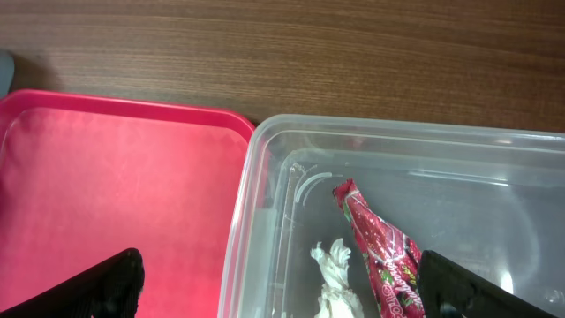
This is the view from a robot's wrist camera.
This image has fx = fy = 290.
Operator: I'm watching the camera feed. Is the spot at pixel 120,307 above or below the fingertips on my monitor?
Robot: below
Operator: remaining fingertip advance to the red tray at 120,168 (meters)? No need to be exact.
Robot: 0.17 meters
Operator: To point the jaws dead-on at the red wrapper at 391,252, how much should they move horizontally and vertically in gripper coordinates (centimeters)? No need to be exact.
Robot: right 8 centimeters, down 8 centimeters
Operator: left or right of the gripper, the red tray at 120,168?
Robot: left
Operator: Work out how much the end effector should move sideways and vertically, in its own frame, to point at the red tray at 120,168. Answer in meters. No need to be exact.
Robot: left 0.15 meters, down 0.05 meters
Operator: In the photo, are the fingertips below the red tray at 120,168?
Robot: yes
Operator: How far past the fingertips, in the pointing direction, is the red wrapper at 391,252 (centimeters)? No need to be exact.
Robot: 9 centimeters
